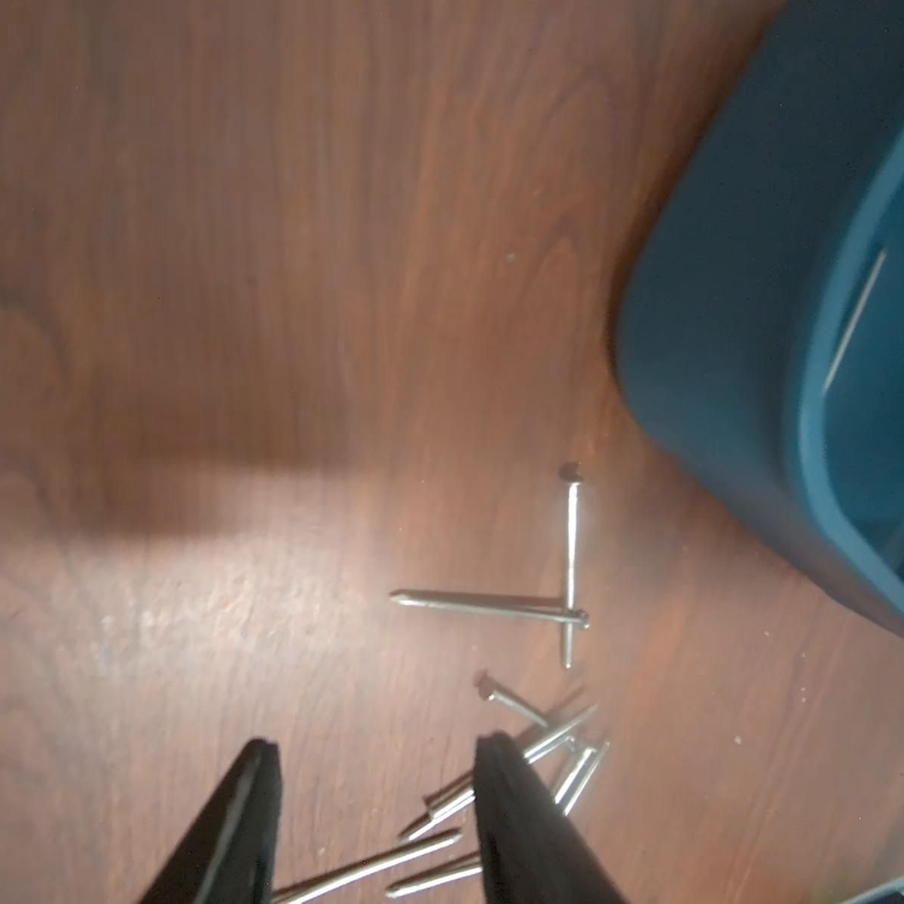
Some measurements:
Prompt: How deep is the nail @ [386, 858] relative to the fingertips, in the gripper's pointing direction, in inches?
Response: About 1.6 in, forward only.

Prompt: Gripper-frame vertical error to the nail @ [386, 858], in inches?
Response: Shift 4.7 in down.

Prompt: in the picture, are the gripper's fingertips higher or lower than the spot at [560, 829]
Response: The gripper's fingertips are higher in the picture.

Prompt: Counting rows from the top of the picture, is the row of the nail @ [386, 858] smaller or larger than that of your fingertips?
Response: The row number is larger for the nail @ [386, 858].

